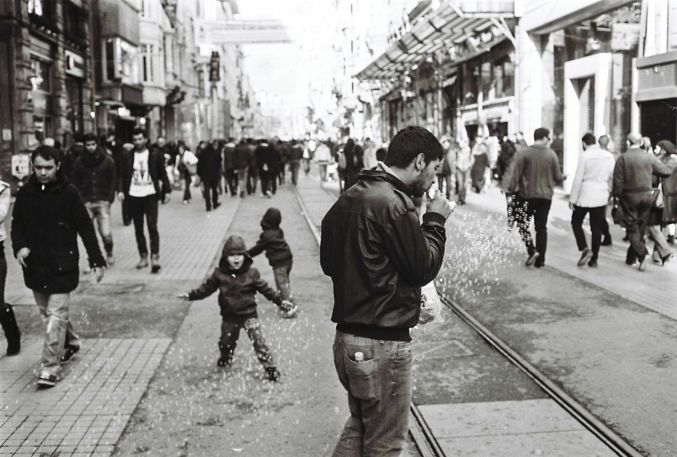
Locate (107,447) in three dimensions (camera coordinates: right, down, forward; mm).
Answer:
(-1267, 1202, 4891)

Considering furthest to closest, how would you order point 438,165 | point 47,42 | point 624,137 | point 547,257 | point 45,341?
point 47,42 > point 624,137 > point 547,257 > point 45,341 > point 438,165

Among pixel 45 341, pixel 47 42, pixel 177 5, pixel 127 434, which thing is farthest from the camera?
pixel 177 5

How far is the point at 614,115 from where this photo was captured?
2073cm

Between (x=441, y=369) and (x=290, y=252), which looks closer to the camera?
(x=441, y=369)

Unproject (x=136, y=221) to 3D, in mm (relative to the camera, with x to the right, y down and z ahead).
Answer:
(-2586, -88, 11391)

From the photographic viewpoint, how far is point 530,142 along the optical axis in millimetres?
26141

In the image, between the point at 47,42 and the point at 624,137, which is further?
the point at 47,42

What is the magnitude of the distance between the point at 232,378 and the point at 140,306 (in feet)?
10.0

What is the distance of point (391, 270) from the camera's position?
11.0 feet

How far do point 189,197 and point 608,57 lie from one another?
38.0 ft

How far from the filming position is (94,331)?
25.9 ft

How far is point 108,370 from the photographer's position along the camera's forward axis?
21.5 feet

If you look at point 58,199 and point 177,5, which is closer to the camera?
point 58,199

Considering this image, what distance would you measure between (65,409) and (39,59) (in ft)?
71.5

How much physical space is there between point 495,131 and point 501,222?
13.3 m

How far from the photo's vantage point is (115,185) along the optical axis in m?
12.0

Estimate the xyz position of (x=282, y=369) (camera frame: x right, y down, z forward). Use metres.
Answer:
(-0.41, 1.03, 6.55)

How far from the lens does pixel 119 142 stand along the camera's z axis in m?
23.8

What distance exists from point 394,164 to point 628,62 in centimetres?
1818

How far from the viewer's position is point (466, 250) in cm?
1291

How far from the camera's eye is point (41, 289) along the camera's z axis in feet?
20.9

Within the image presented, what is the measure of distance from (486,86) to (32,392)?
26.3m
